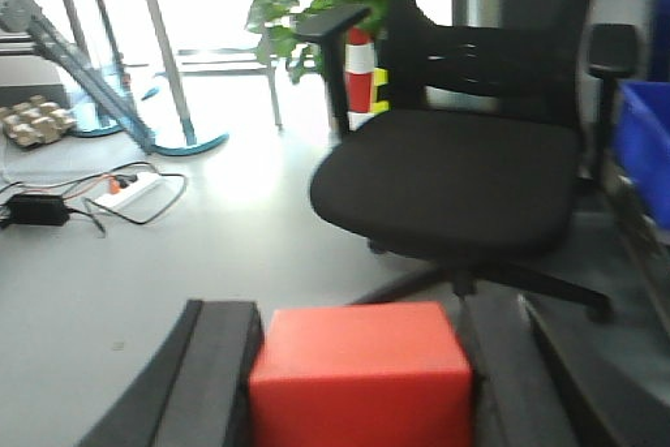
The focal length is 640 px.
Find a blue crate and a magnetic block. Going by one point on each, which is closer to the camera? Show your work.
Blue crate: at (661, 146), depth ≈ 118.0 cm
Magnetic block: at (360, 389), depth ≈ 8.9 cm
Comparison: 8.9 < 118.0
Answer: magnetic block
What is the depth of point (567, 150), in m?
1.243
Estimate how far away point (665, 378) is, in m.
1.300
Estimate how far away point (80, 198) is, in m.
2.125
